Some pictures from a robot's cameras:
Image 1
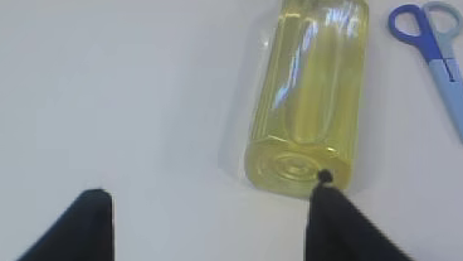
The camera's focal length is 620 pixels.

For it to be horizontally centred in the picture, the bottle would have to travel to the left.
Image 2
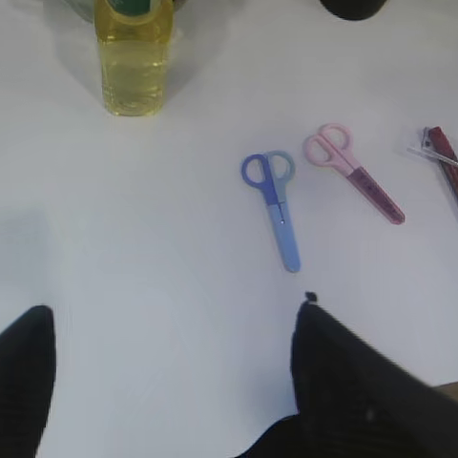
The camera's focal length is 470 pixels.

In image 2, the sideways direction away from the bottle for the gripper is right.
